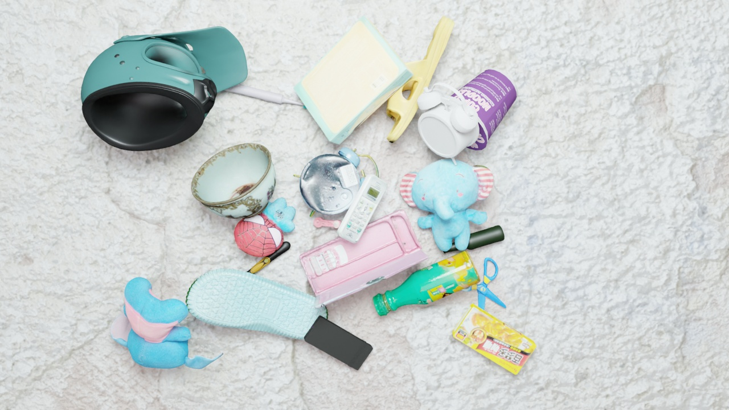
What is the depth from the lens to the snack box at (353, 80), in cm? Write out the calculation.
Edges: (312, 117), (388, 45)
True size parallel to the image plane: about 19.5 cm
Size in pixels = sqrt((388 - 312)^2 + (117 - 45)^2) = 105 px
Focal length: about 520 px
Depth = focal length * true size / size in pixels = 520 * 19.5 / 105 = 96.6 cm
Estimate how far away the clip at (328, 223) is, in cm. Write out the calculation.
Edges: (313, 222), (340, 223)
True size parallel to the image plane: about 5.5 cm
Size in pixels = sqrt((340 - 313)^2 + (223 - 222)^2) = 27 px
Depth = focal length * true size / size in pixels = 520 * 5.5 / 27 = 105.9 cm
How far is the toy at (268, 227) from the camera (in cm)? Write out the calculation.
Edges: (237, 246), (295, 210)
True size parallel to the image plane: about 13.4 cm
Size in pixels = sqrt((295 - 237)^2 + (246 - 210)^2) = 68 px
Depth = focal length * true size / size in pixels = 520 * 13.4 / 68 = 102.5 cm
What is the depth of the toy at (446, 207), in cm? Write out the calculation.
Edges: (399, 188), (492, 188)
True size parallel to the image plane: about 17.8 cm
Size in pixels = 492 - 399 = 93 px
Depth = focal length * true size / size in pixels = 520 * 17.8 / 93 = 99.5 cm
